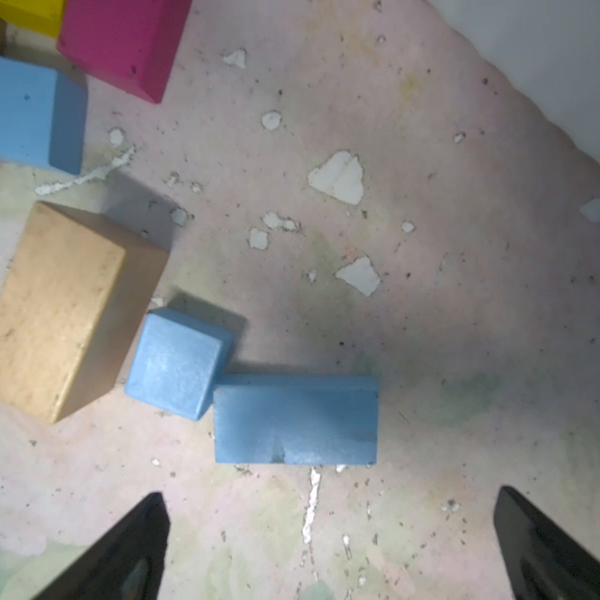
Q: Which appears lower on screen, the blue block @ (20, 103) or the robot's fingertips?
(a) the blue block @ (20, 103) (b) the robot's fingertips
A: (b)
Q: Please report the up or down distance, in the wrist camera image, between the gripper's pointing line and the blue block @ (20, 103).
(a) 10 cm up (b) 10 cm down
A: (a)
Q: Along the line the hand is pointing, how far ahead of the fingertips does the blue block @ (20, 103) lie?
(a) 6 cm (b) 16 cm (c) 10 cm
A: (a)
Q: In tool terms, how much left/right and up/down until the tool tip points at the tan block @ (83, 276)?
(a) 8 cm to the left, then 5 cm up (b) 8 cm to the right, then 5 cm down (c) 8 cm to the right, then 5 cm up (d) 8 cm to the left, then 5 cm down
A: (a)
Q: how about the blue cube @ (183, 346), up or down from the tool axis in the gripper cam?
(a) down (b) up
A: (b)
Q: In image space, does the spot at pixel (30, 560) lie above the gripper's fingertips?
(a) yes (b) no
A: (b)
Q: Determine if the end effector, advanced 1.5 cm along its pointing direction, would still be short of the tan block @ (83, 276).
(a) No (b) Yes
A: (b)
